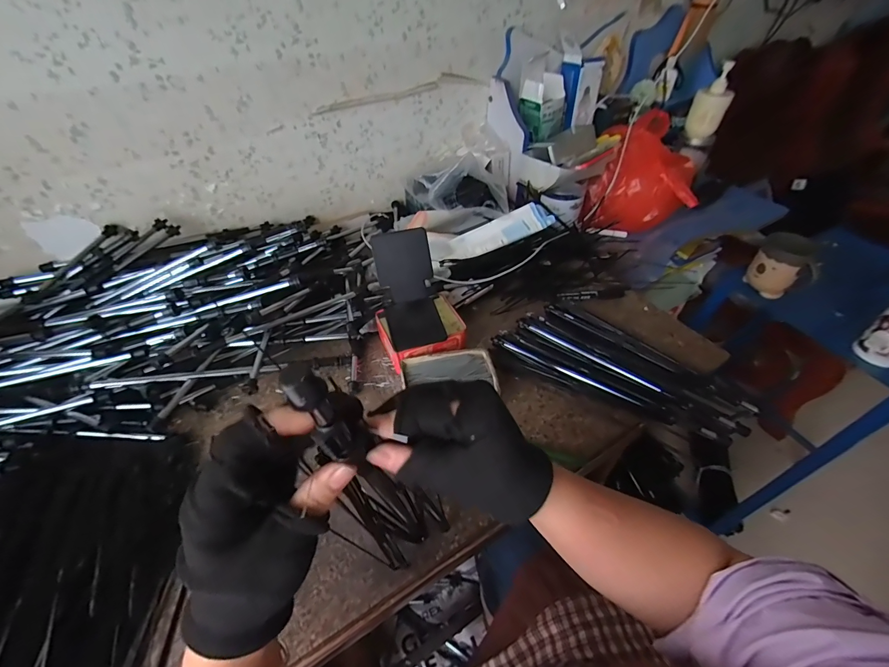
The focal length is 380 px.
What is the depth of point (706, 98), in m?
0.85
